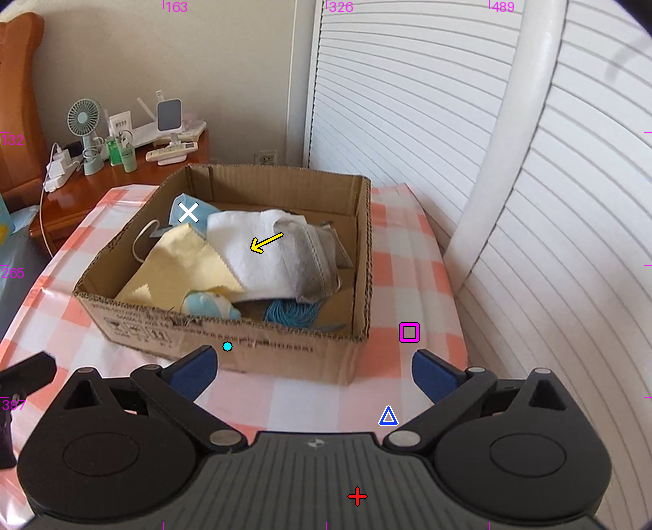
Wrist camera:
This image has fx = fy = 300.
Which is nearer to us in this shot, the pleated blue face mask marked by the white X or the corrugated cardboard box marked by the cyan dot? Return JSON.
{"value": "corrugated cardboard box"}
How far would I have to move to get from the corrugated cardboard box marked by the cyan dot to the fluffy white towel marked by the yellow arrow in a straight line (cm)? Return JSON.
{"value_cm": 10}
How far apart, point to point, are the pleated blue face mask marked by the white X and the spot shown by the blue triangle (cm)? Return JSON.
{"value_cm": 27}
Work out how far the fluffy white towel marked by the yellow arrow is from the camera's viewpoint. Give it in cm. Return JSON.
{"value_cm": 28}
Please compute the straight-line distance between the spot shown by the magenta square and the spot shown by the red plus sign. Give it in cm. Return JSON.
{"value_cm": 27}
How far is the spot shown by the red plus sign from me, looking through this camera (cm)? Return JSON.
{"value_cm": 4}
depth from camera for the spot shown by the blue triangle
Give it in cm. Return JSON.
{"value_cm": 24}
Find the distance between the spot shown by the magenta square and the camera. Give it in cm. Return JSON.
{"value_cm": 30}
